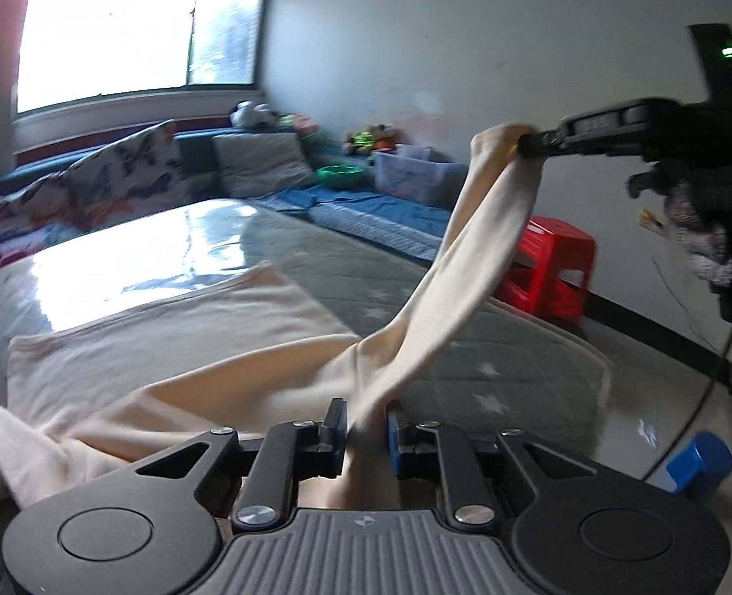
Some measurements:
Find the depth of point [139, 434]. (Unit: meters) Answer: 0.186 m
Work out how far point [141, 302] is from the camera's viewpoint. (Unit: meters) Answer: 0.329 m
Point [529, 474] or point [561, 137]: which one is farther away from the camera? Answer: Point [561, 137]
